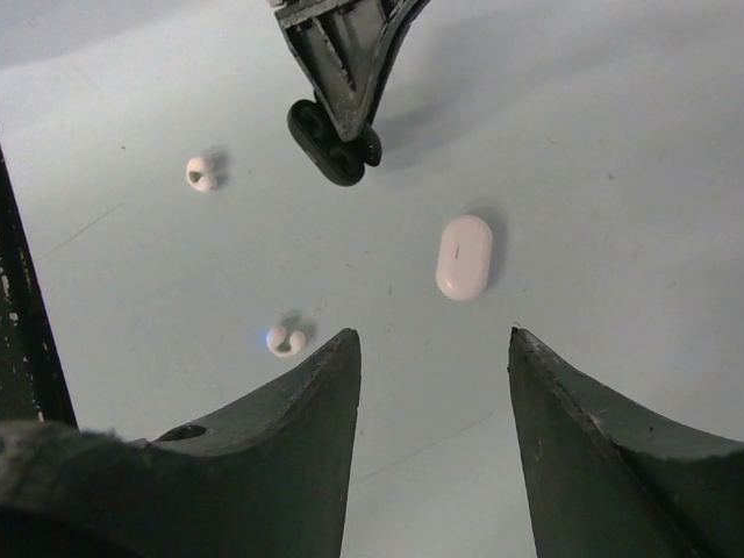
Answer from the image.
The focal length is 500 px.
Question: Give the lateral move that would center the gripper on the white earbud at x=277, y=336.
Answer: Left by 118 millimetres

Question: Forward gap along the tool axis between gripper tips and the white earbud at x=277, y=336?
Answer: About 121 millimetres

